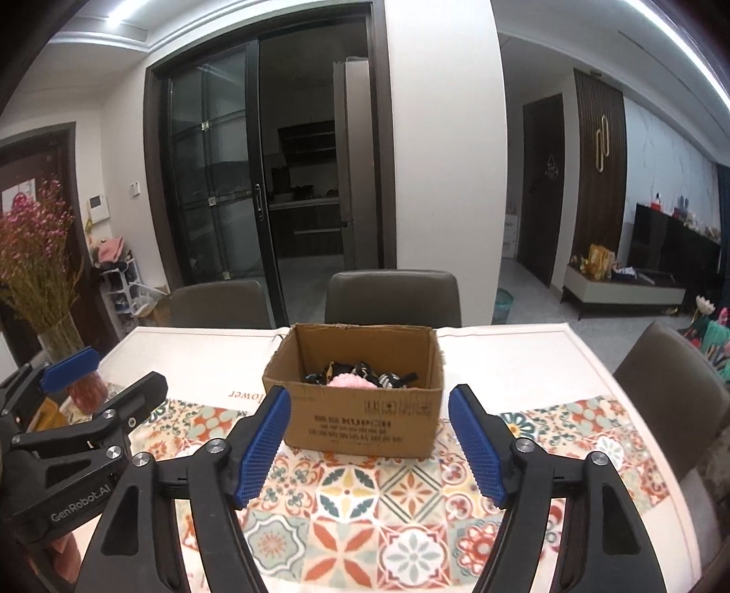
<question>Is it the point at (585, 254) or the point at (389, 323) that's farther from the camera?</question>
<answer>the point at (585, 254)</answer>
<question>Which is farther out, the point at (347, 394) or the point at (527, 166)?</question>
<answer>the point at (527, 166)</answer>
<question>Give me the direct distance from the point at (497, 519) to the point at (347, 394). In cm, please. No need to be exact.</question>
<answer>27 centimeters</answer>
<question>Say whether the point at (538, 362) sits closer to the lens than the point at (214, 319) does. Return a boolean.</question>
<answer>true</answer>
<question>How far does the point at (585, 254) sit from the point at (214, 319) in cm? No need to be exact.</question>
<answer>287 centimeters</answer>
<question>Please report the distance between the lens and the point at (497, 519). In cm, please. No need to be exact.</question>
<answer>28 centimeters</answer>
